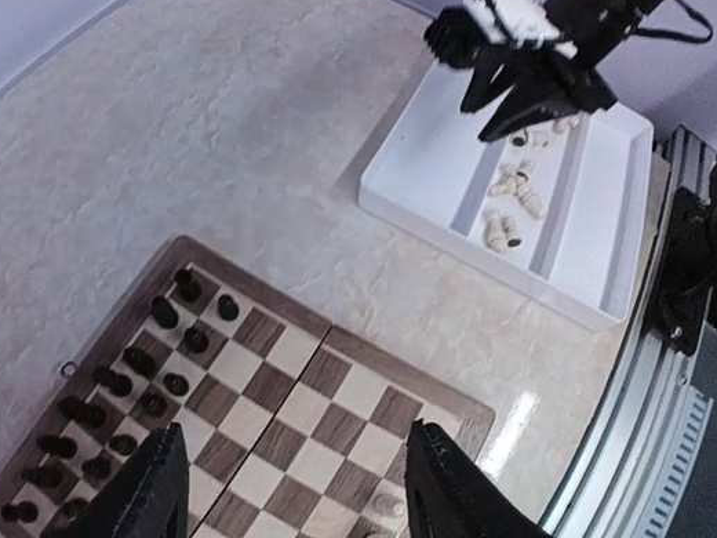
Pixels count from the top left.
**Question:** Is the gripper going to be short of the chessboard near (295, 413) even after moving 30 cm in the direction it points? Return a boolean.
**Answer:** false

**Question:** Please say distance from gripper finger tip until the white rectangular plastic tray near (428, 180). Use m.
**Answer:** The gap is 0.383 m.

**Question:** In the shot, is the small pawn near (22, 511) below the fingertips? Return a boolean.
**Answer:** True.

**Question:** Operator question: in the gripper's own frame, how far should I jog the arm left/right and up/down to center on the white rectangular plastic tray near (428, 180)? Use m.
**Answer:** Move the gripper 0.130 m right and 0.085 m down.

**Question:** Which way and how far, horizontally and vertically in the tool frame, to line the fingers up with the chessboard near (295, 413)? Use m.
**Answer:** The in-plane displacement from the gripper axis to the chessboard near (295, 413) amounts to 0.003 m right and 0.183 m down.

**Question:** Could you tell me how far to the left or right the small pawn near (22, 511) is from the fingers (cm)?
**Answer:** 19.5 cm left, more or less.

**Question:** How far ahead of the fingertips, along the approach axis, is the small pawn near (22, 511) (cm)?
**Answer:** 8.4 cm forward.

